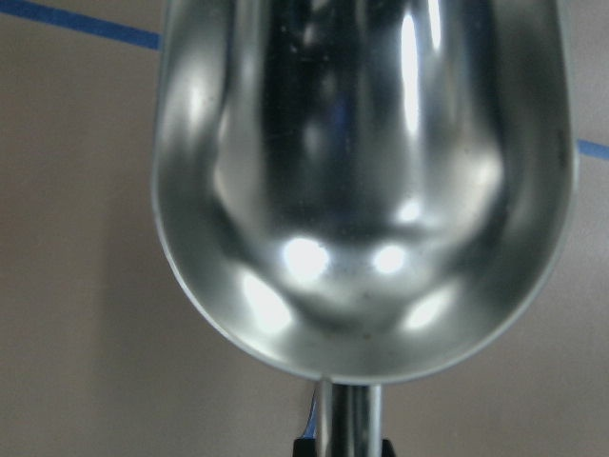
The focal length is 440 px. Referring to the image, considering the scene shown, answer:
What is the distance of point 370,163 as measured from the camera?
0.396ft

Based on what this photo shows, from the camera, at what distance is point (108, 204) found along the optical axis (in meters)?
0.28

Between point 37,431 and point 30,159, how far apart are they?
18.4cm

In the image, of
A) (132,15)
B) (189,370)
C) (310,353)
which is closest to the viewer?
(310,353)

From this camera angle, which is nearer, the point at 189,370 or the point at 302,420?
the point at 189,370

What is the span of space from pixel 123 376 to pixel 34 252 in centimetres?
10.1

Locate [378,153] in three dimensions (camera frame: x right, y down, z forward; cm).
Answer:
(2.0, -2.0, 12.1)

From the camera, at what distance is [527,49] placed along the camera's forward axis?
13.8 cm

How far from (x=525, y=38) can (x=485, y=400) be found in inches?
12.15

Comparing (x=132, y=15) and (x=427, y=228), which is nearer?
(x=427, y=228)

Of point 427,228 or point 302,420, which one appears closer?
point 427,228

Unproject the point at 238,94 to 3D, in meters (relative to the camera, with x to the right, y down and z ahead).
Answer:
(-0.019, -0.037, 0.123)

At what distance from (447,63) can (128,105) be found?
214mm

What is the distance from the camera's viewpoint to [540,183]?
0.13 metres

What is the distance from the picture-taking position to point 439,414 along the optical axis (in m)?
0.35

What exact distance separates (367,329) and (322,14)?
87 mm

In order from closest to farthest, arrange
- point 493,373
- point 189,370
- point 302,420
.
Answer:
1. point 189,370
2. point 302,420
3. point 493,373

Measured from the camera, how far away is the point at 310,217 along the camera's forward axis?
11.9cm

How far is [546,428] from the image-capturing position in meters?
0.37

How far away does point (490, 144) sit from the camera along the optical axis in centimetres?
12.6

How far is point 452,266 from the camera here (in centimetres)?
11.9

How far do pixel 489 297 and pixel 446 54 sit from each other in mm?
68

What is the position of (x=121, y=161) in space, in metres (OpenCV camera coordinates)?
(-0.117, -0.042, 0.278)
